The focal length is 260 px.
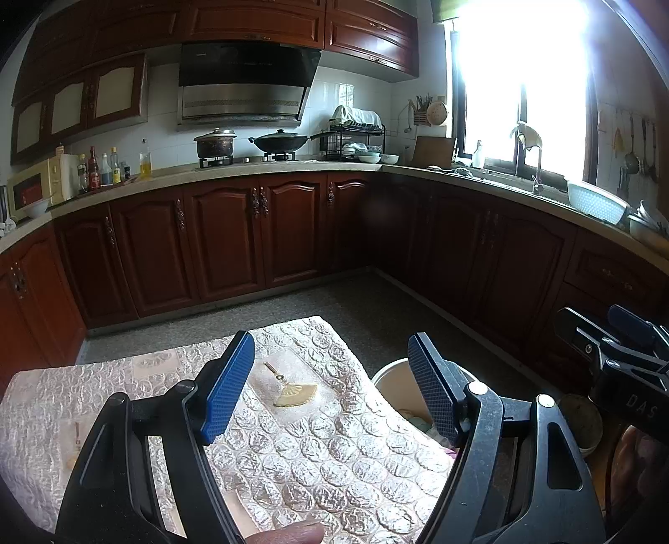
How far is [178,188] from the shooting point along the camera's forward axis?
1052mm

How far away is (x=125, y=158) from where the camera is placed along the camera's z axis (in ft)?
3.86

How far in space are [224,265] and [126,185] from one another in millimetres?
712

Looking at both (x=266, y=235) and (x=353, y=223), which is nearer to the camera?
(x=266, y=235)

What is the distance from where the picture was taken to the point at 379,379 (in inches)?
19.38

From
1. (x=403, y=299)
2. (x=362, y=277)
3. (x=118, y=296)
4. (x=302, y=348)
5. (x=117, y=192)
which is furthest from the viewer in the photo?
(x=362, y=277)

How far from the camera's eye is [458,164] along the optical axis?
1638mm

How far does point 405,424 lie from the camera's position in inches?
11.54

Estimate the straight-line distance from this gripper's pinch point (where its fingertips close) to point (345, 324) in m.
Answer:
1.29

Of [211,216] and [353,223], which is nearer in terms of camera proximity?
[211,216]

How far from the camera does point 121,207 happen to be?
3.021 feet

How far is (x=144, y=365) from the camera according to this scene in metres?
0.36

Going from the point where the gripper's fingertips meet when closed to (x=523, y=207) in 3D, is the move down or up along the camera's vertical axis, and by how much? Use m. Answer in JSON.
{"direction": "up", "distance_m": 0.318}

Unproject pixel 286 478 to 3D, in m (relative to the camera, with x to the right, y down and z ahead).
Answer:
(-0.052, 0.239, 0.228)

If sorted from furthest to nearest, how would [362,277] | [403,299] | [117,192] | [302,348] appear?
[362,277] → [403,299] → [117,192] → [302,348]

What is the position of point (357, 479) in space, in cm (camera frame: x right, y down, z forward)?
(3.0, 23.0, 22.0)

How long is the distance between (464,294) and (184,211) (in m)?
1.52

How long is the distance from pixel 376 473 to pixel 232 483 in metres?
0.17

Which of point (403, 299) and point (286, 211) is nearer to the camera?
point (286, 211)

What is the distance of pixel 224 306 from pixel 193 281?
253 mm

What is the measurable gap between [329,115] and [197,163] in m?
1.11

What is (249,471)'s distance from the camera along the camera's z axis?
233mm

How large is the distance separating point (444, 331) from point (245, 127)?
185.9 cm

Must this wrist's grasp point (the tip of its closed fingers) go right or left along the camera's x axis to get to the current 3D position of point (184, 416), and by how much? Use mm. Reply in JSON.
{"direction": "left", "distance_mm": 43}

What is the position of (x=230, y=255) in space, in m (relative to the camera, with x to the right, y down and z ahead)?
(-0.552, -0.101, 1.344)

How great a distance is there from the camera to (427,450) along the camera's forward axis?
0.768 ft

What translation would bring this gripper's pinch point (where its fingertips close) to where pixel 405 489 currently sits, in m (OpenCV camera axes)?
(0.077, 0.188, 0.057)
